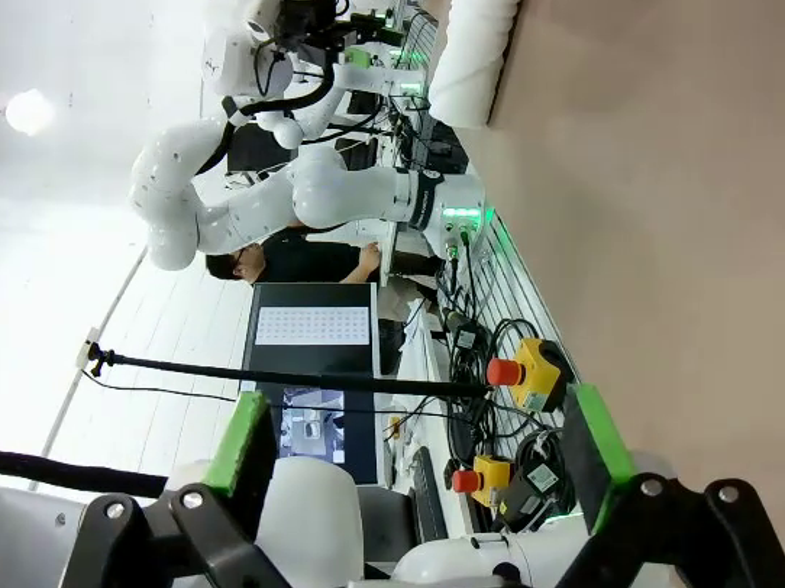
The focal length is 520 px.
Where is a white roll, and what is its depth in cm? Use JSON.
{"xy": [477, 26], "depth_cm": 59.7}
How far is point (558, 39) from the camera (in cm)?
48.4
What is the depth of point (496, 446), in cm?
91.0
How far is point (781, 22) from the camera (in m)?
0.21
